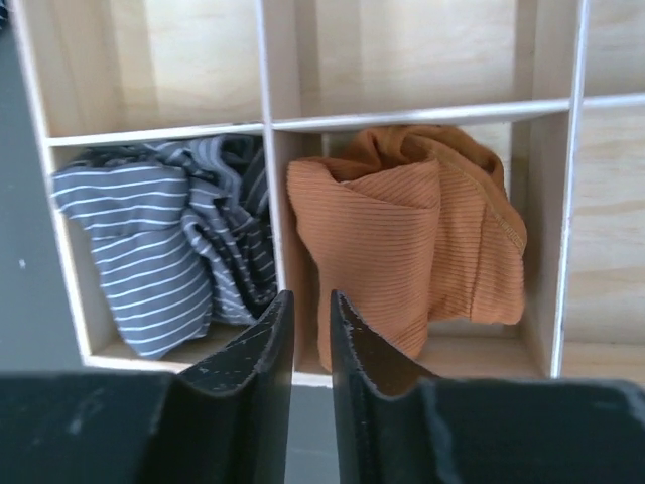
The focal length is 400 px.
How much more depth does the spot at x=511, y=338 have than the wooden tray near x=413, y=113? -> 55 mm
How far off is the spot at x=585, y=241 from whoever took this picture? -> 181 mm
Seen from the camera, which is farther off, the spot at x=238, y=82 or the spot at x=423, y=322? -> the spot at x=238, y=82
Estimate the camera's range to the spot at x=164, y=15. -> 201 mm
